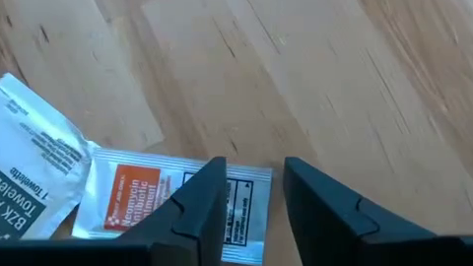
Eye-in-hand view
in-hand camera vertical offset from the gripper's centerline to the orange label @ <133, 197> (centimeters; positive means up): -0.4
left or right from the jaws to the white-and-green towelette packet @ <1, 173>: left
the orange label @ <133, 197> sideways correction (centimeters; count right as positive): -4.1
